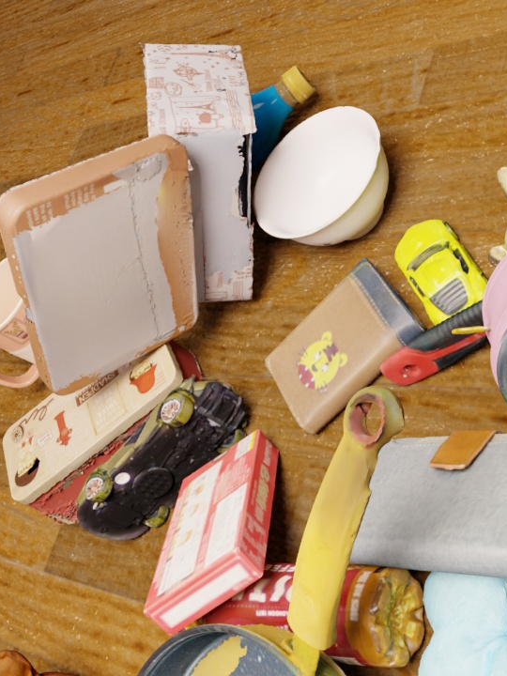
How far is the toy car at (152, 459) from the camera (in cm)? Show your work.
Edge pixels: (233, 389), (92, 533)
Actual span ≈ 15.4 cm
Span in the image = √((233 − 92)² + (533 − 389)²) = 202 px
Focal length ≈ 860 px
Distance = focal length × actual span ÷ span in the image = 860 × 15.4 ÷ 202 = 65.6 cm
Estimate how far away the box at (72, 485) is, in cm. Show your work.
Edge pixels: (193, 353), (50, 518)
Actual span ≈ 18.0 cm
Span in the image = √((193 − 50)² + (518 − 353)²) = 218 px
Distance = focal length × actual span ÷ span in the image = 860 × 18.0 ÷ 218 = 71.0 cm
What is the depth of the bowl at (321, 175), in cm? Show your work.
Edge pixels: (326, 109), (326, 245)
Actual span ≈ 10.8 cm
Span in the image = 245 − 109 = 136 px
Distance = focal length × actual span ÷ span in the image = 860 × 10.8 ÷ 136 = 68.3 cm
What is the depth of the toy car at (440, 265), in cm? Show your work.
Edge pixels: (413, 225), (462, 310)
Actual span ≈ 7.0 cm
Span in the image = √((462 − 413)² + (310 − 225)²) = 98 px
Distance = focal length × actual span ÷ span in the image = 860 × 7.0 ÷ 98 = 61.4 cm
